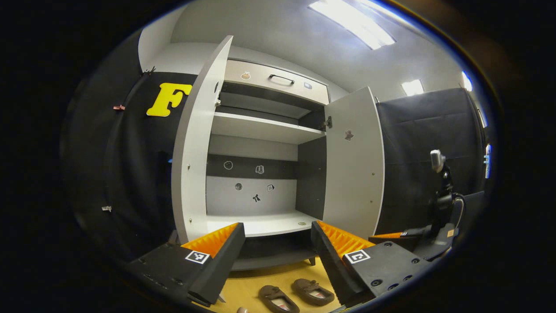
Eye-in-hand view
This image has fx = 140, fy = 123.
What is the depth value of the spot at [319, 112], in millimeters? Somewhere near 667 millimeters.
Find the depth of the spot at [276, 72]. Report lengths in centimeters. 55.3 centimeters from the camera.
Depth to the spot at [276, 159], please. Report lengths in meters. I'd say 0.789 meters.
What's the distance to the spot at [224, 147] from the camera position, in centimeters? Roughly 68.6 centimeters.
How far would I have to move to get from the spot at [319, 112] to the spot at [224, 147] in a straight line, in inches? My estimate is 20.8 inches.
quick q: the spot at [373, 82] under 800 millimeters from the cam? No
